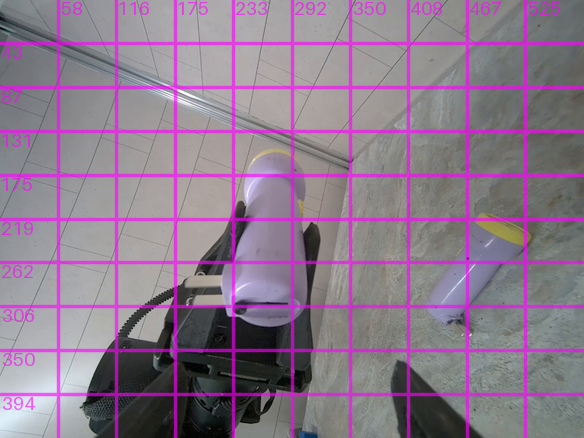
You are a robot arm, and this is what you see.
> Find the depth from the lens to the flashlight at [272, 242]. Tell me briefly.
About 133 mm from the camera.
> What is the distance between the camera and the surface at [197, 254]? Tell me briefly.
647 mm from the camera.
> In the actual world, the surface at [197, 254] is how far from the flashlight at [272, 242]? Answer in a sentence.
My estimate is 574 mm.
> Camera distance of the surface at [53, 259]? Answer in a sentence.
Its depth is about 560 mm.
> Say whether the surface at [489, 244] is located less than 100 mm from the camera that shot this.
nope
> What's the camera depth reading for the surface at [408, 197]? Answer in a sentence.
It's roughly 456 mm from the lens.
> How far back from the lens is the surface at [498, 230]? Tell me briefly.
Depth: 247 mm.
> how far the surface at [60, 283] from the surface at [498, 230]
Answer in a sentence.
I'd say 821 mm.
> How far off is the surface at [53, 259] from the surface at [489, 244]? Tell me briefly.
Looks like 826 mm.
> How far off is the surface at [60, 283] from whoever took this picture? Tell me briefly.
Depth: 555 mm.
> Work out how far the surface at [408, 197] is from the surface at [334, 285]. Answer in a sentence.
I get 288 mm.
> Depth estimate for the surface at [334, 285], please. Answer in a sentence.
It's 638 mm away.
